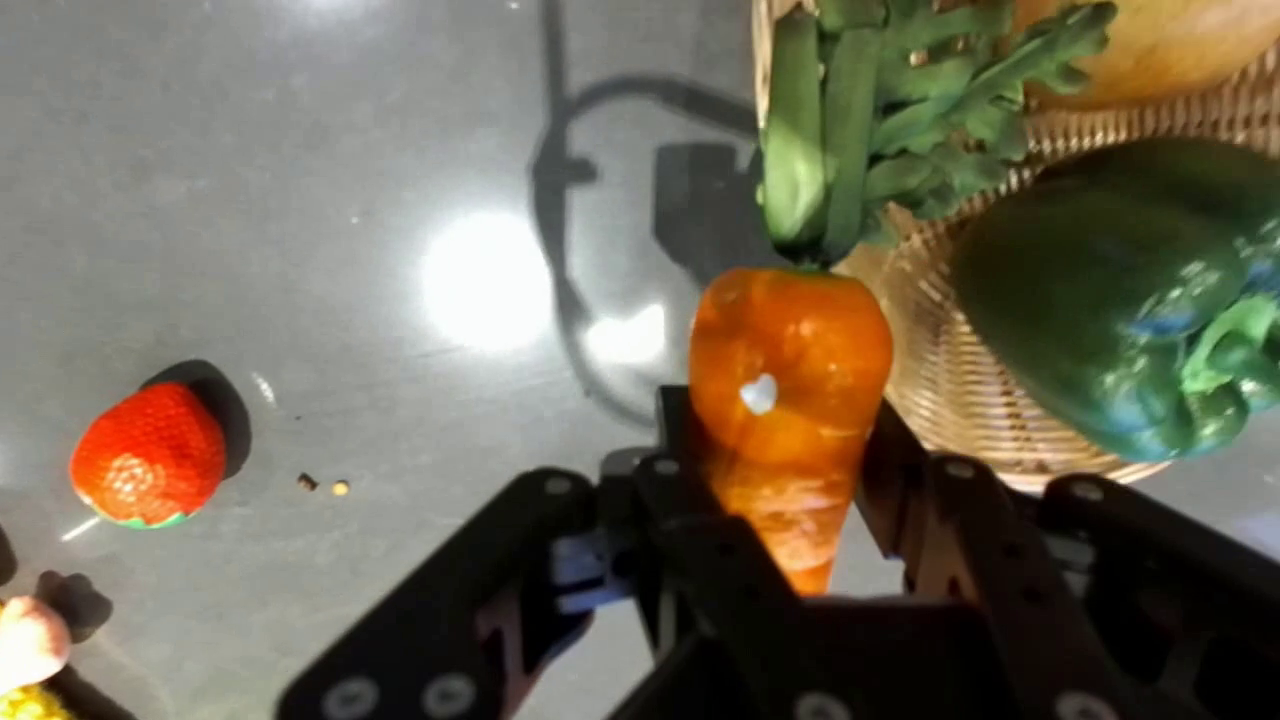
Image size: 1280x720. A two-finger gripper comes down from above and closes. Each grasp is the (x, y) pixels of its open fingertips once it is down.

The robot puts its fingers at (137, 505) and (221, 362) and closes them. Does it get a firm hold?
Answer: Yes

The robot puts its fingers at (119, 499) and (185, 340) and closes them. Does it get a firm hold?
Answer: Yes

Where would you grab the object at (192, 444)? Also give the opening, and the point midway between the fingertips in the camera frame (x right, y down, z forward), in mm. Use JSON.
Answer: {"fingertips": [[114, 369], [245, 508]], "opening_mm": 67, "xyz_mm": [-168, 30, 269]}

